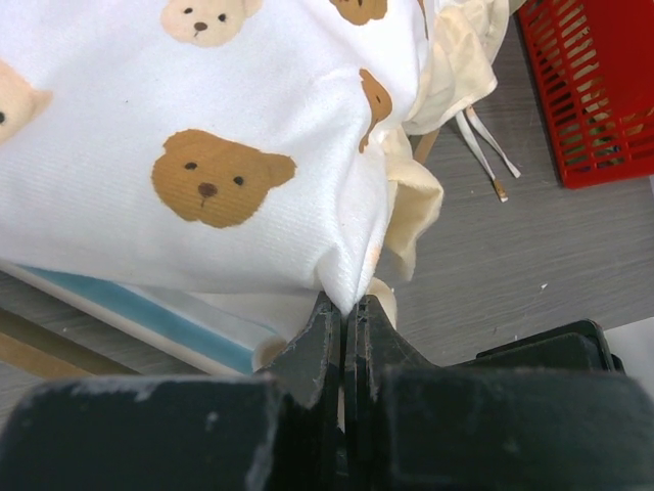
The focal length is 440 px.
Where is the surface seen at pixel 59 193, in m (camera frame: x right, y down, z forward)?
(-0.079, -0.015, 0.136)

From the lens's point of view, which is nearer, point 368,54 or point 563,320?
point 368,54

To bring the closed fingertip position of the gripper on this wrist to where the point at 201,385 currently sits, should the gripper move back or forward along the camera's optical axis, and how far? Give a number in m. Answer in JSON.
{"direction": "back", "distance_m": 0.115}

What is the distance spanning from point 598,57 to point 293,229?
55.9cm

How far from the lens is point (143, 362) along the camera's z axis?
40.1 cm

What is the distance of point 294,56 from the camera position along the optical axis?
0.499ft

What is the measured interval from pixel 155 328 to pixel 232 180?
218 mm

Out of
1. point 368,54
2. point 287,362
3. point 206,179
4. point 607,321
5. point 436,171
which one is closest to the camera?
point 287,362

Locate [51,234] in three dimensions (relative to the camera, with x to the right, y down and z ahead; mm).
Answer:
(-84, -3, 141)

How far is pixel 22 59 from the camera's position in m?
0.15

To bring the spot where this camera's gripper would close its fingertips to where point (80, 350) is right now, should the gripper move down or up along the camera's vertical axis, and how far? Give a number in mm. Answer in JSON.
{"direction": "down", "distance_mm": 52}

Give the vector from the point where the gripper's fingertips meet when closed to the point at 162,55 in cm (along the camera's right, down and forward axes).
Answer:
(-6.2, -8.1, 0.0)

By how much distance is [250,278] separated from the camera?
13.6 cm

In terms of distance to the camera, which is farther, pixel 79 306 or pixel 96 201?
pixel 79 306

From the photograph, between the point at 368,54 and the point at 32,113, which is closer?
the point at 32,113

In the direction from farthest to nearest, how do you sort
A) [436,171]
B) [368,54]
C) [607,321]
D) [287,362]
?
1. [607,321]
2. [436,171]
3. [368,54]
4. [287,362]

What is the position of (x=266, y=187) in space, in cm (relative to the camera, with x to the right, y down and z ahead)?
(-1.8, -1.7, 13.1)

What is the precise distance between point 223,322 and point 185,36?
0.721 feet

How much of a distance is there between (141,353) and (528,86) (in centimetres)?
60.1

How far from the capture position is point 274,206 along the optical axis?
128mm

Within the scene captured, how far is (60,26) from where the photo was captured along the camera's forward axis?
150mm

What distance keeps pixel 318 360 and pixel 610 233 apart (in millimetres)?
697

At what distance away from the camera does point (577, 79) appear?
54.5cm

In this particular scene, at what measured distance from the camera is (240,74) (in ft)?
0.49

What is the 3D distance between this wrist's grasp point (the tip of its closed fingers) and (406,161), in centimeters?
9.2

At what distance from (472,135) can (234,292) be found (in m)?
0.50

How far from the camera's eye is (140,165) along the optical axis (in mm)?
136
